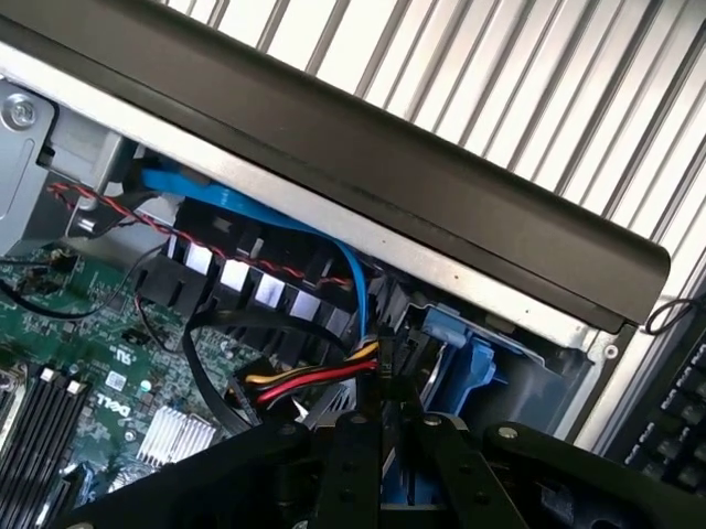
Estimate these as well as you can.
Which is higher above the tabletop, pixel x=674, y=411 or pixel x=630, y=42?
pixel x=674, y=411
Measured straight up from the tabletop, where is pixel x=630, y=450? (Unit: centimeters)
approx. 2.0 centimeters
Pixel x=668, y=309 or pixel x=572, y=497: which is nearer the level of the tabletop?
pixel x=668, y=309
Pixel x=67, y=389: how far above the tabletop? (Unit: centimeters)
approx. 4.2 centimeters
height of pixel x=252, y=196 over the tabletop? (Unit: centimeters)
approx. 17.6 centimeters
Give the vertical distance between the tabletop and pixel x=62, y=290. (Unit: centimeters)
approx. 2.6 centimeters
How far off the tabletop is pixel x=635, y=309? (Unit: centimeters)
approx. 17.6 centimeters
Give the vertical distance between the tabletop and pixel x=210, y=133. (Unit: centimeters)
approx. 17.6 centimeters
